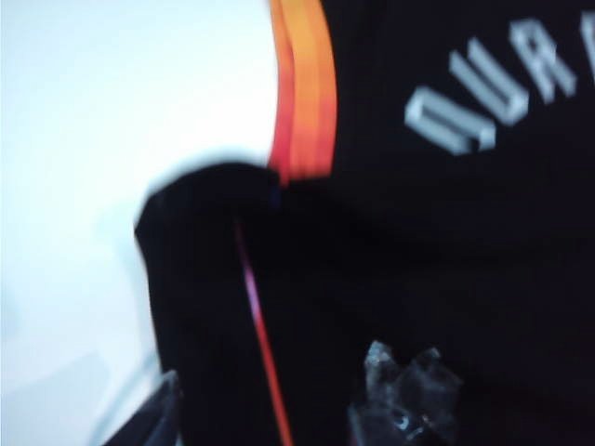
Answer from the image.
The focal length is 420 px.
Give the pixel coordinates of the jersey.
(418, 242)
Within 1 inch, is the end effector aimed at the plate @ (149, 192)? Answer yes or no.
I don't see the plate anywhere in the frame.
